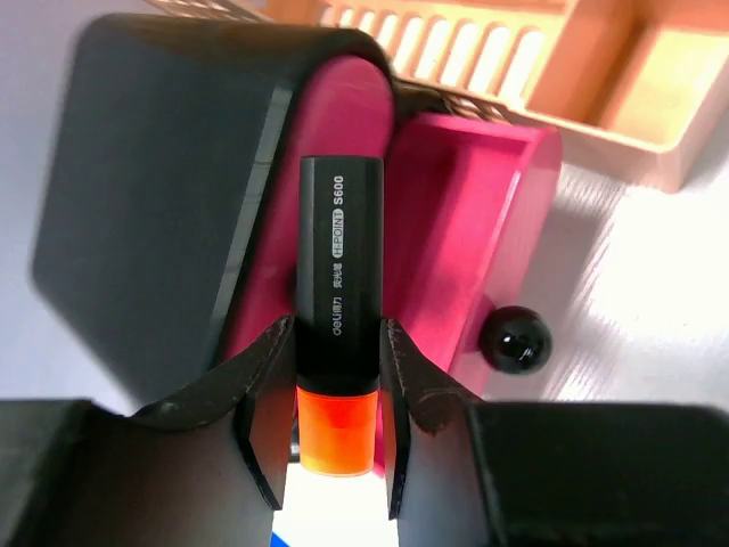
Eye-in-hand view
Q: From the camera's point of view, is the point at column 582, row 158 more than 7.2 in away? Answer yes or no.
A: yes
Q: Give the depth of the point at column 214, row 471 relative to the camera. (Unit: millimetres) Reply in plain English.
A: From where the picture was taken, the point at column 214, row 471 is about 62 mm away.
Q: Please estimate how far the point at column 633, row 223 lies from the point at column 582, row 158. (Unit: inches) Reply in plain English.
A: Measured in 3D, the distance from the point at column 633, row 223 to the point at column 582, row 158 is 1.9 in.
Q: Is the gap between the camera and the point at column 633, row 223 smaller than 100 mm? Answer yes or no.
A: no
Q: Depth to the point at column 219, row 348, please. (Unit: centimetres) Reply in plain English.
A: Looking through the camera, the point at column 219, row 348 is about 17.0 cm away.
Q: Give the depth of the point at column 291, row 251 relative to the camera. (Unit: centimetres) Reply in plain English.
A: The estimated depth of the point at column 291, row 251 from the camera is 17.3 cm.
